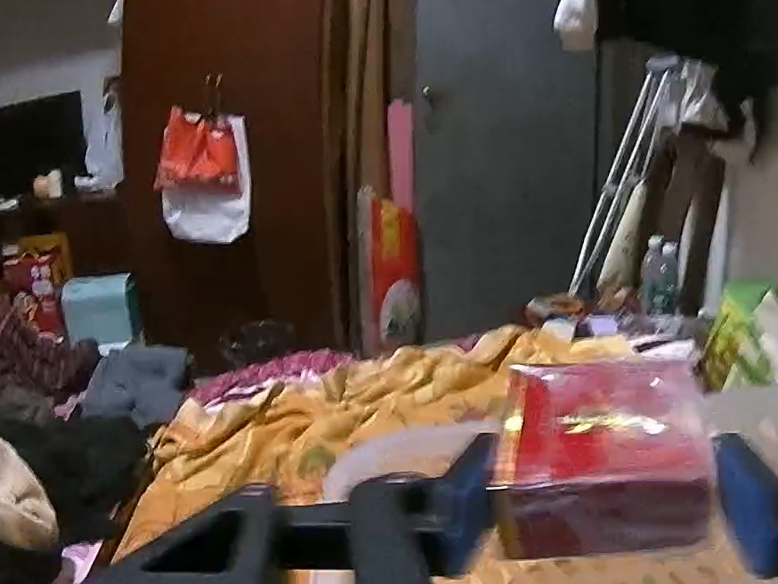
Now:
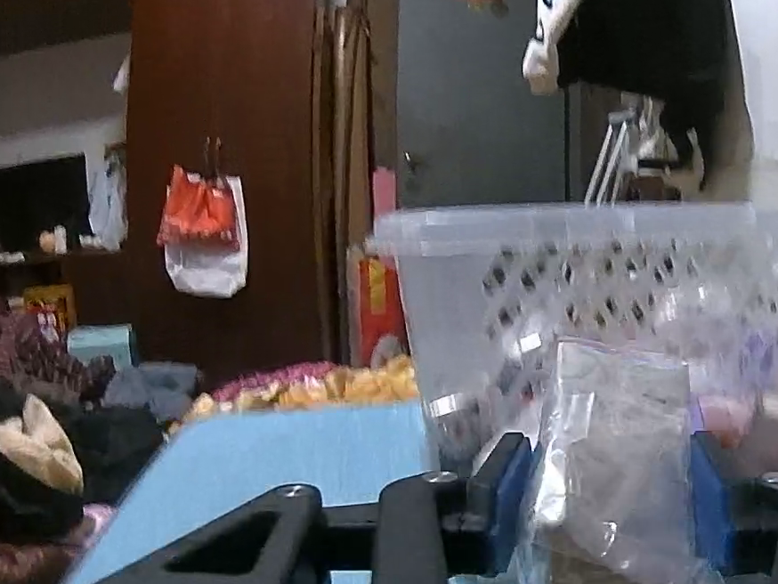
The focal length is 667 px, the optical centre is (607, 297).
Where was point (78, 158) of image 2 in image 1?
[74, 95]
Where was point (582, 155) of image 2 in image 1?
[615, 95]
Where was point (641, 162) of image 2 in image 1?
[684, 125]
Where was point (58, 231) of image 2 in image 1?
[52, 175]
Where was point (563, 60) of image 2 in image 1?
[603, 13]
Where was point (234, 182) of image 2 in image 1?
[236, 122]
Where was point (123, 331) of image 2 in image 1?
[121, 280]
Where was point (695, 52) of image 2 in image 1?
[756, 13]
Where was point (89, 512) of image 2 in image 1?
[68, 555]
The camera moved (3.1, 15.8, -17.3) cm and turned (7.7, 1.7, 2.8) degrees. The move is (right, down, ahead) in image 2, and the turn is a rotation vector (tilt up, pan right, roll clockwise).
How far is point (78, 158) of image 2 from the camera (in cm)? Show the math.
In image 1: (74, 95)
Lens distortion: too large to triangulate
Depth by eye ~ 213.3 cm
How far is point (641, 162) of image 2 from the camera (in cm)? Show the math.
In image 1: (684, 125)
Lens distortion: small
Without the rotation = (684, 125) rotated by (-7.7, -1.7, -2.8) degrees = (656, 215)
Disparity in y = 215 - 162 = 53 px
Pixels from centre = 215 - 297 = -82 px
Depth = (focal length * move down - pixels from centre * move ahead) / disparity = (667 * 15.8 - (-82) * (-17.3)) / 53 = (10538.6 - 1418.6) / 53 = 9120 / 53 = 172.1 cm
